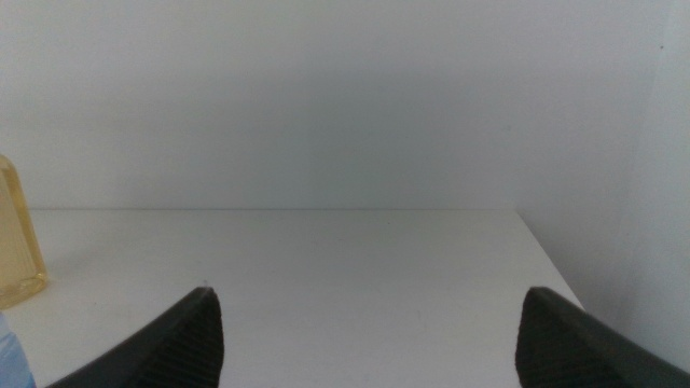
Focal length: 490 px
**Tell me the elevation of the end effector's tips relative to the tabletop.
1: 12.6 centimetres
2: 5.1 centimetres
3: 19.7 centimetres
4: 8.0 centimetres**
3

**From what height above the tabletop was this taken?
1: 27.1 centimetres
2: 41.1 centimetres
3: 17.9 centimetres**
1

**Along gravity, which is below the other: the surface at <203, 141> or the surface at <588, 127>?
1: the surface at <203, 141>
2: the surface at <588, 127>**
1

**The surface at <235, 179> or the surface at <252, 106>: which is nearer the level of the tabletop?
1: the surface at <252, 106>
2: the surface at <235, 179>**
2

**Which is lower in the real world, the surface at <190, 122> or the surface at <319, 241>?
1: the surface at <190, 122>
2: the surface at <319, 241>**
2

